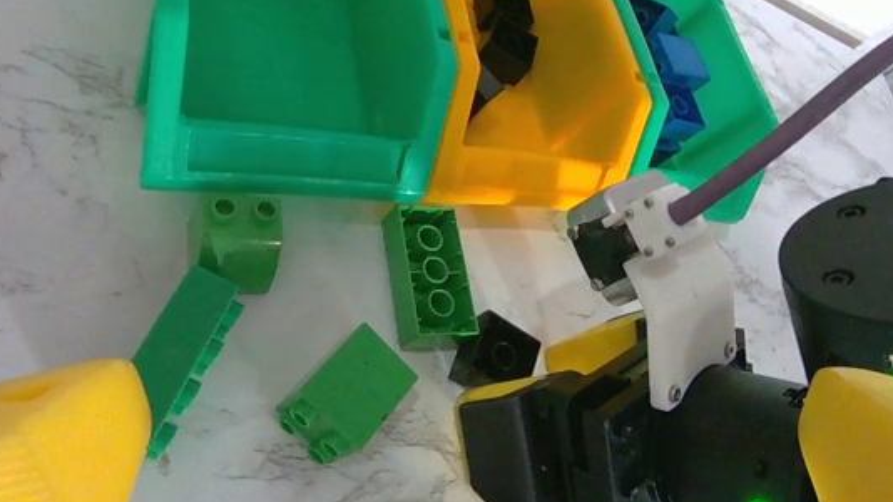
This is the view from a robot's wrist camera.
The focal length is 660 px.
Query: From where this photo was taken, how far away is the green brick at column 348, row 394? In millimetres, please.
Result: 244mm or so.
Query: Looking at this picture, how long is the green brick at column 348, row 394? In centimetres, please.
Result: I'd guess 4.8cm.
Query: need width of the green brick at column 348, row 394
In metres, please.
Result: About 0.032m, judging by the image.
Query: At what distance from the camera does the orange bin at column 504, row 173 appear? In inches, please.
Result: About 12.8in from the camera.
